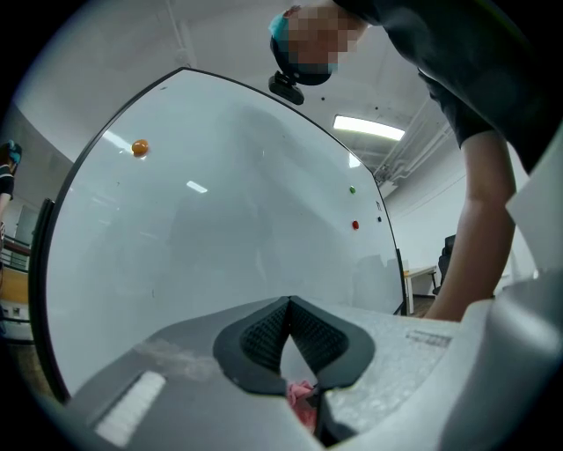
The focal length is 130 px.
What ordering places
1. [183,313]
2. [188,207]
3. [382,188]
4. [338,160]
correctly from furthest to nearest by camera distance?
[382,188]
[338,160]
[188,207]
[183,313]

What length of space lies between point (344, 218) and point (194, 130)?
44.8 cm

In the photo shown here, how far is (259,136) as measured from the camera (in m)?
0.299

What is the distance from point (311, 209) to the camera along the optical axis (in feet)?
1.042

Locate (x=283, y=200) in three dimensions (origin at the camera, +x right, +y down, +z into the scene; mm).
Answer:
(-2, -55, 275)

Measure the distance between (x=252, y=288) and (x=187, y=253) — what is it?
10.4cm

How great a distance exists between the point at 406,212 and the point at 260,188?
4.412 m

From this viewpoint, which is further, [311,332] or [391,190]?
[391,190]

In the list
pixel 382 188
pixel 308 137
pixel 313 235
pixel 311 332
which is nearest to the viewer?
pixel 311 332

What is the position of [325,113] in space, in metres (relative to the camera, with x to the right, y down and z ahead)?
(0.747, -2.056, 1.915)

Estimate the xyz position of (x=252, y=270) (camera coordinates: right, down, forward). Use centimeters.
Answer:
(-5.0, 6.8, 19.4)

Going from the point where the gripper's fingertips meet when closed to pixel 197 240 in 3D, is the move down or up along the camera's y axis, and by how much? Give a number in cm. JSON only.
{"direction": "up", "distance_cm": 3.5}

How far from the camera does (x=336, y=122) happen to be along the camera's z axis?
4.833 ft

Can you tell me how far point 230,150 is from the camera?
239 millimetres

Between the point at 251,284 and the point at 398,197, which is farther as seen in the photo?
the point at 398,197

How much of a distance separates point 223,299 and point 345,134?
10.415 feet

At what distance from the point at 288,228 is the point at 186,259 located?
0.594 feet

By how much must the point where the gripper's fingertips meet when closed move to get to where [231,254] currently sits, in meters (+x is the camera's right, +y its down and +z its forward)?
(-0.085, -0.013, 0.075)

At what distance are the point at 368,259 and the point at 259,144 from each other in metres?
0.490

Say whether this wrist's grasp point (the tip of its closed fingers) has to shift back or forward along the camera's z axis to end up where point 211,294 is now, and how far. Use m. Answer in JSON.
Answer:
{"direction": "forward", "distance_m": 0.042}

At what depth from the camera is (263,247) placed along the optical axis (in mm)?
218

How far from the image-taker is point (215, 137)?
0.226 meters

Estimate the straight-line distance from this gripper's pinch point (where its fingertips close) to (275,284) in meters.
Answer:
0.109

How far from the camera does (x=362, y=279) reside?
1.187ft

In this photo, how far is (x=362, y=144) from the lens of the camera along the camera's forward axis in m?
2.397

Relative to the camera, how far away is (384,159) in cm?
235.7
